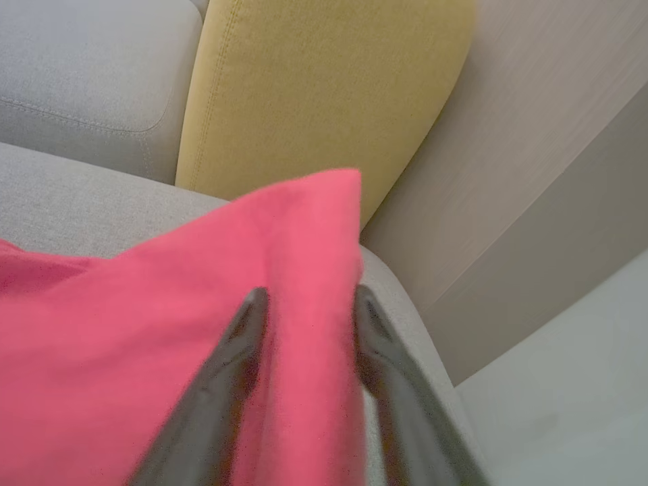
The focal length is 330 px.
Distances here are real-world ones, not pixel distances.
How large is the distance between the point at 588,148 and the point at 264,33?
13.25 inches

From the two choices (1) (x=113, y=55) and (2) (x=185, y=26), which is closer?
(1) (x=113, y=55)

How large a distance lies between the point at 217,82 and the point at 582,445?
701 millimetres

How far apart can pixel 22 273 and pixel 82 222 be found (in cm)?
10.1

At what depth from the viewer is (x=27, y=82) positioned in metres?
0.405

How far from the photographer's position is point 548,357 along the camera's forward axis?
0.541m

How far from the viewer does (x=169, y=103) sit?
56.5 centimetres

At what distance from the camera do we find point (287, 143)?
437mm

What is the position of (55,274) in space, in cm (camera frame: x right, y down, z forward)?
(-13.9, 1.6, 16.2)

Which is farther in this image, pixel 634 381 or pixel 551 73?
pixel 634 381

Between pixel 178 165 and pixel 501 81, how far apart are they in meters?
0.447

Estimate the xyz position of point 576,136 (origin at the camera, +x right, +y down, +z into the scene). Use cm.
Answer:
(23.9, -10.0, 33.0)

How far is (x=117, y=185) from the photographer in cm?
30.4

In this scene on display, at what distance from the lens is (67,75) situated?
1.459 ft

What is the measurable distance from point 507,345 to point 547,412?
0.116m

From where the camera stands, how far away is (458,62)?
42.4cm

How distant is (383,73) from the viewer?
1.329 ft

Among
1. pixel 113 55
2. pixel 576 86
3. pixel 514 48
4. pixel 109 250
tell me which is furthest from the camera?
pixel 113 55

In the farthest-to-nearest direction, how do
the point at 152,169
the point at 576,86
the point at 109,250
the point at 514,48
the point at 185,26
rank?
the point at 185,26, the point at 152,169, the point at 514,48, the point at 576,86, the point at 109,250

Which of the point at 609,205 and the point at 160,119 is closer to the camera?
the point at 609,205

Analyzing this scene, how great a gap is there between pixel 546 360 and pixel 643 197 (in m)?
0.295

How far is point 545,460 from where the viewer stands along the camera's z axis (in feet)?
1.673

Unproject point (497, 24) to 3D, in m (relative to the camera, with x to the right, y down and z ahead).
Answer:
(0.218, -0.274, 0.442)
